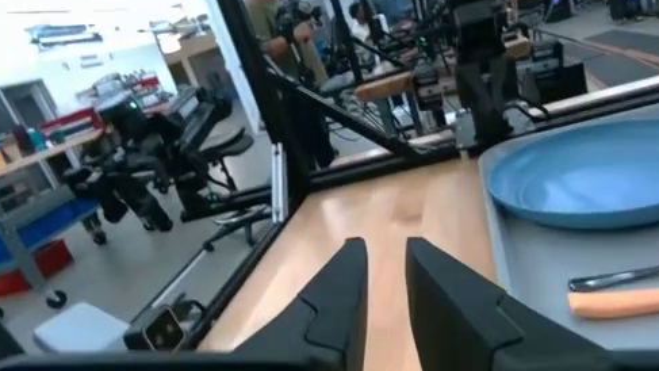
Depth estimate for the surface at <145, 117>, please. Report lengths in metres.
around 0.851 m
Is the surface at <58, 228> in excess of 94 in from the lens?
yes
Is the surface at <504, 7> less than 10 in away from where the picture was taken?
no
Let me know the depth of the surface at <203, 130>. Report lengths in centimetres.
around 94.4 cm
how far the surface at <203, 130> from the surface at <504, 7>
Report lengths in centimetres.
around 64.4 cm
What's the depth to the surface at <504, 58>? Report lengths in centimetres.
around 52.1 cm
